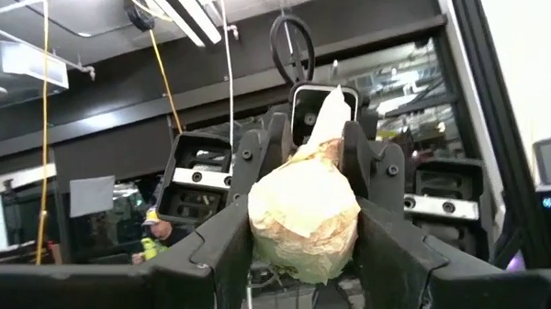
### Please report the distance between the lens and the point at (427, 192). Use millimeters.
161 millimeters.

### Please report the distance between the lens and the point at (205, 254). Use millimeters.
62 millimeters.

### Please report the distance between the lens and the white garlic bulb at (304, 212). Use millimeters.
88 millimeters.

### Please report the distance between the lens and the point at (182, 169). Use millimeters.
175 millimeters.

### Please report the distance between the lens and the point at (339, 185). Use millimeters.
94 millimeters.

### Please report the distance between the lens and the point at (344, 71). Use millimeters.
3451 millimeters.

